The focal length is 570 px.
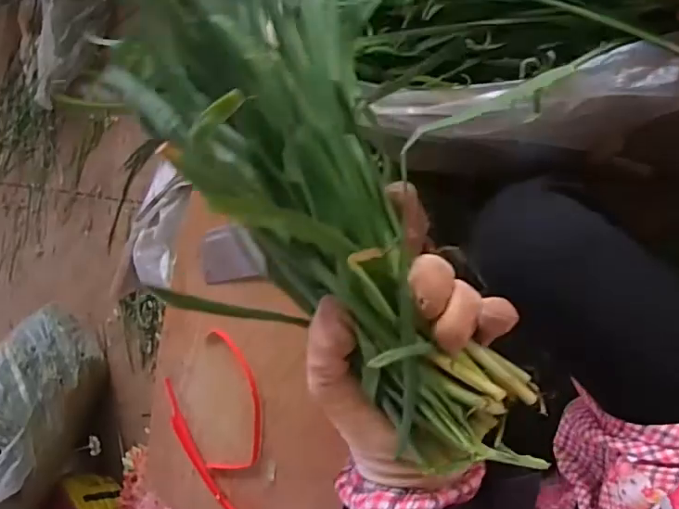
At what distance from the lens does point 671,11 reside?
0.384 meters

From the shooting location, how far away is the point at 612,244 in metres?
0.404

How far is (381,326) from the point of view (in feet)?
0.862

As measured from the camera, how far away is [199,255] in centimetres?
81.0

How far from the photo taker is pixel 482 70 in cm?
48.9

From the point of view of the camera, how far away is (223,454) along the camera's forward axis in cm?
79.0

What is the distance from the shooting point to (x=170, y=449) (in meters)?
0.853

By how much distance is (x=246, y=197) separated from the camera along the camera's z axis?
0.850 feet
